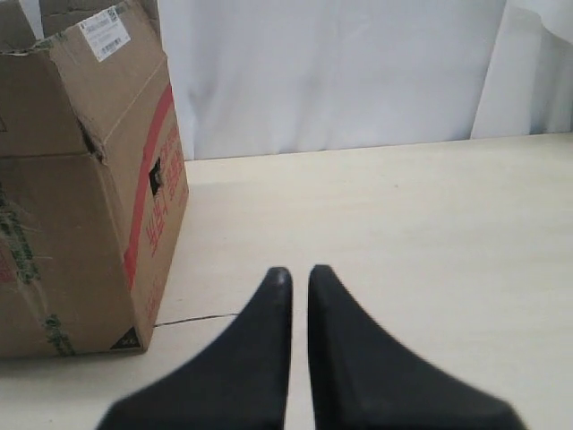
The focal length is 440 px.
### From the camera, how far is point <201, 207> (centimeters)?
56 cm

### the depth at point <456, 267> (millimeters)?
438 mm

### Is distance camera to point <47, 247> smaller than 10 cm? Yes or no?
no

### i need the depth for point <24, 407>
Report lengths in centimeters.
32 cm

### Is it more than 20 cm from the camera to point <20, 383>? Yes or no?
yes

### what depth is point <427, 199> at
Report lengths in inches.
22 in

